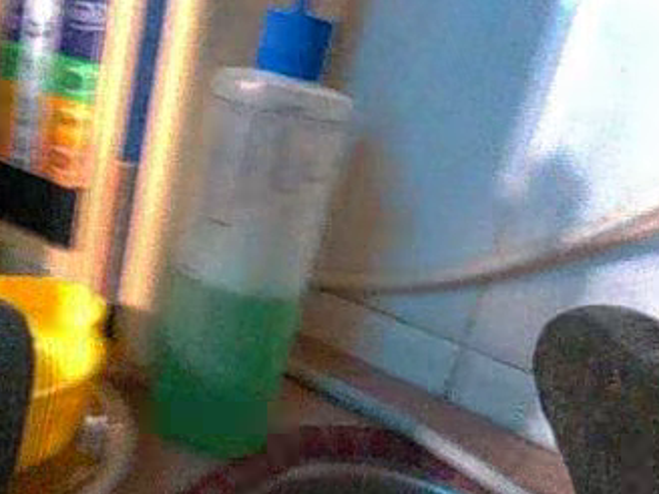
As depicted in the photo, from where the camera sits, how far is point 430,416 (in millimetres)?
477

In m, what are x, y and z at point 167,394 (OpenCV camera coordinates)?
(-0.075, 0.068, 0.368)

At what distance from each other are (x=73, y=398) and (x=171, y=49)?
15.5 cm

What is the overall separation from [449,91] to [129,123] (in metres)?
0.20

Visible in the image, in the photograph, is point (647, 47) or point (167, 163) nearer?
point (167, 163)

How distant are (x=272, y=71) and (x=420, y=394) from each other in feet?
0.79

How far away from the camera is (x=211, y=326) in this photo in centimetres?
35.3

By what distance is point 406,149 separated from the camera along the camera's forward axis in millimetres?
501

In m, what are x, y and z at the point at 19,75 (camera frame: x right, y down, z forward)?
(-0.152, -0.084, 0.390)

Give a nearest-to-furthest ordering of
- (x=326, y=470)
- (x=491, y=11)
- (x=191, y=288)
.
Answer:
(x=191, y=288) → (x=326, y=470) → (x=491, y=11)

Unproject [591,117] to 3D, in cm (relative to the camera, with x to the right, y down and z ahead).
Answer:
(13.7, -6.8, 45.8)

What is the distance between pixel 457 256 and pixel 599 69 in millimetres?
125

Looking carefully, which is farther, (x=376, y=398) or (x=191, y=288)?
(x=376, y=398)

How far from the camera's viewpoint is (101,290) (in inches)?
15.08

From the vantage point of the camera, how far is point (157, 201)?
1.198 feet

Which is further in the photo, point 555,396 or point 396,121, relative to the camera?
point 396,121

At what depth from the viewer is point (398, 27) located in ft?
1.64

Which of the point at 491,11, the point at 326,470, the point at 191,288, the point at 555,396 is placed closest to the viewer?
the point at 555,396

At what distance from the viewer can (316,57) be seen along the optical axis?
343 mm

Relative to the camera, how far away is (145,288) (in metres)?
0.38

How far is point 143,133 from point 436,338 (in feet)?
0.76

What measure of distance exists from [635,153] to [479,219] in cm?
8.8

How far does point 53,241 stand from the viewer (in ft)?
1.29
